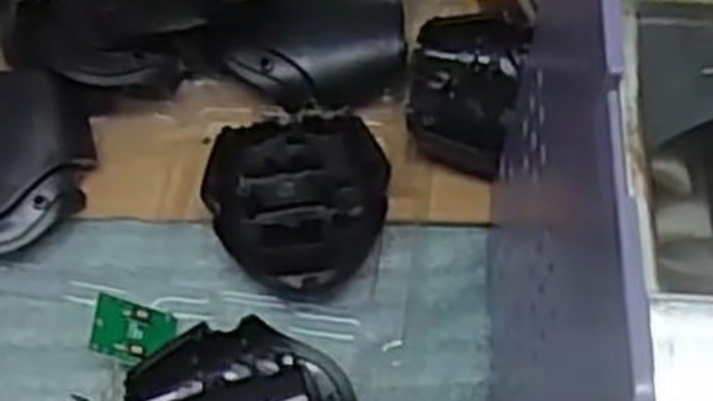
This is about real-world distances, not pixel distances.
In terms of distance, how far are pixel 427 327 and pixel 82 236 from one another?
0.360 ft

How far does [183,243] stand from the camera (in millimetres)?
334

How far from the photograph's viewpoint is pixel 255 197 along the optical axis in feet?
1.08

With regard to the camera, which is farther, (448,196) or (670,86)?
(448,196)

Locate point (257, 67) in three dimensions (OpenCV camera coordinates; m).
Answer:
(-0.032, -0.042, 0.341)

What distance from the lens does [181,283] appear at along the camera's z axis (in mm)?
326

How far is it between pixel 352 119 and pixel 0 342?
0.13 metres

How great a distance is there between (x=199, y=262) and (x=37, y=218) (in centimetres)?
5.1

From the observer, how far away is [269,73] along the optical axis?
341 millimetres

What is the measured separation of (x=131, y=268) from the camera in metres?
0.33

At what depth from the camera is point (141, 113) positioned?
347 millimetres

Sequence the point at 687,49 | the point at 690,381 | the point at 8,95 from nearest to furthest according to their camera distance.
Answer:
1. the point at 690,381
2. the point at 687,49
3. the point at 8,95

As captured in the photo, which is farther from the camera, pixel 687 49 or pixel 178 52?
pixel 178 52

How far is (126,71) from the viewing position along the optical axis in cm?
32.7

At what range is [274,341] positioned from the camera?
11.89 inches

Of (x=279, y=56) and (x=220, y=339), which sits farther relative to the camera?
(x=279, y=56)

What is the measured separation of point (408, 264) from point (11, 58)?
14.7 cm

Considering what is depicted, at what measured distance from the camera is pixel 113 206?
33.5 cm

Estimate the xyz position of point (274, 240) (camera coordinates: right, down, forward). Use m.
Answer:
(-0.024, 0.012, 0.313)

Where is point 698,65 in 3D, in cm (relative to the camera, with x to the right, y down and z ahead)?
(6.8, -2.7, 21.9)

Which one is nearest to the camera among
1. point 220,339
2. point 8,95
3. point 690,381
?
point 690,381

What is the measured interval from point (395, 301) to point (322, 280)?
0.02 meters

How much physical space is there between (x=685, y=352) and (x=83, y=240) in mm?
213
